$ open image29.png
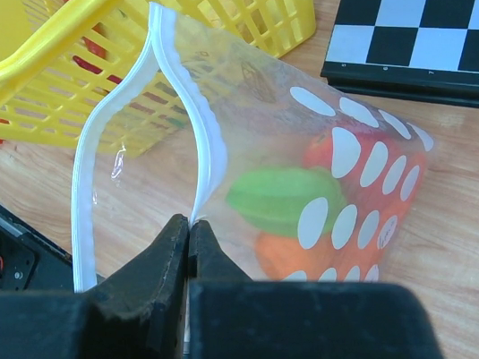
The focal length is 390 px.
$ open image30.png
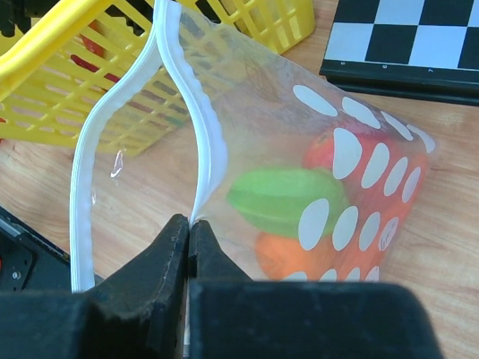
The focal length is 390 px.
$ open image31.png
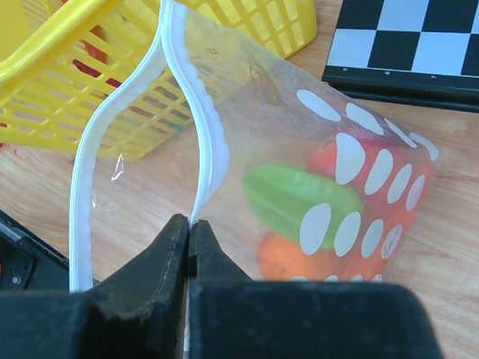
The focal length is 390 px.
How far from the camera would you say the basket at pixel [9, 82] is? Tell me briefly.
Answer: 0.228 m from the camera.
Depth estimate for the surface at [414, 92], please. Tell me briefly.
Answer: 0.337 m.
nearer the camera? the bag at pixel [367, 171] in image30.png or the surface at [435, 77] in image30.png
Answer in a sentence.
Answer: The bag at pixel [367, 171] in image30.png is the nearer one.
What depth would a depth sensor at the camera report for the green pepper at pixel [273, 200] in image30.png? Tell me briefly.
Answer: Roughly 0.181 m from the viewpoint.
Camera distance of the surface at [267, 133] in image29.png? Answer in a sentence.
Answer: Its depth is about 0.172 m.
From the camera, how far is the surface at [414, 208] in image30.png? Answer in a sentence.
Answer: The surface at [414, 208] in image30.png sits about 0.345 m away.
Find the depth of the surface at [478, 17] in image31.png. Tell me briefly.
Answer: Looks like 0.321 m.
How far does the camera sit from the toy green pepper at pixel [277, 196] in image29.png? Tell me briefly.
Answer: Looks like 0.180 m.
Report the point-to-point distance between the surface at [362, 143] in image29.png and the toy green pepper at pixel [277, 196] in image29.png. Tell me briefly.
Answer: approx 0.088 m
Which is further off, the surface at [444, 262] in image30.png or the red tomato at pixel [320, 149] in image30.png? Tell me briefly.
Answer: The surface at [444, 262] in image30.png.
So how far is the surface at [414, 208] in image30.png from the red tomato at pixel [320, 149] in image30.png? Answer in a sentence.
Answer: It's about 0.180 m.
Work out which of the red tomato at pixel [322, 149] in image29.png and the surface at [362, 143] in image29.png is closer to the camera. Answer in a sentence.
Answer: The nearer one is the red tomato at pixel [322, 149] in image29.png.
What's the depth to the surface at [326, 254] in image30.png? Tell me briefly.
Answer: 0.227 m or so.
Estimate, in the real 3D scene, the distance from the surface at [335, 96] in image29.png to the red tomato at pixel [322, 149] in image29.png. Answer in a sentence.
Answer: My estimate is 0.054 m.
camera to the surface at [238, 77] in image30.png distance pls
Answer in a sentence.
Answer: The depth is 0.179 m.
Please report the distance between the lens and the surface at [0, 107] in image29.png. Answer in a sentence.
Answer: The depth is 0.248 m.
